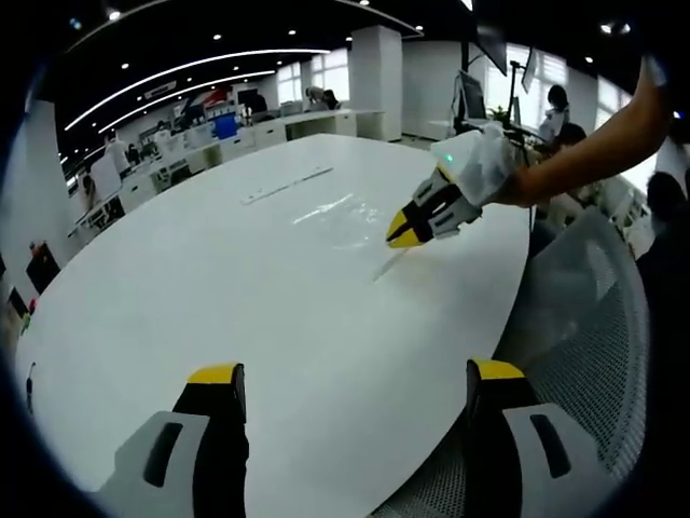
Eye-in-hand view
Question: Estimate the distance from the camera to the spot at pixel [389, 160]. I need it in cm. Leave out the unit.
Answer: 73.2

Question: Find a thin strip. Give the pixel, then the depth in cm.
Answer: [286, 182], 60.2 centimetres

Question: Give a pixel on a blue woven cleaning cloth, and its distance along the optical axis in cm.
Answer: not visible

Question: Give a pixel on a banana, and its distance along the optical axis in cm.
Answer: not in the image

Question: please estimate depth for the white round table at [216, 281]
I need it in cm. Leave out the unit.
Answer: 31.5

